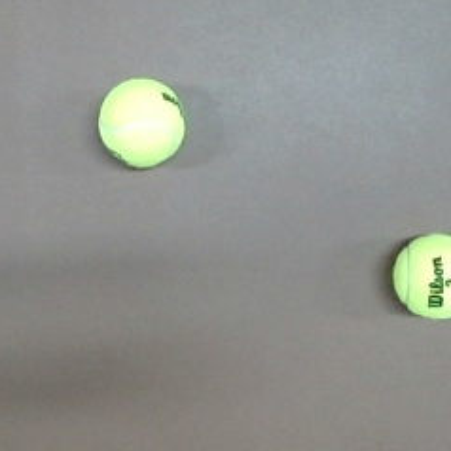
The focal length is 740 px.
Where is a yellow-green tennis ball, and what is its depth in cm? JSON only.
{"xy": [143, 126], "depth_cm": 54.8}
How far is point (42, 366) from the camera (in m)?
0.641
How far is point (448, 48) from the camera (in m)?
0.591
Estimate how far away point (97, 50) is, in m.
0.599
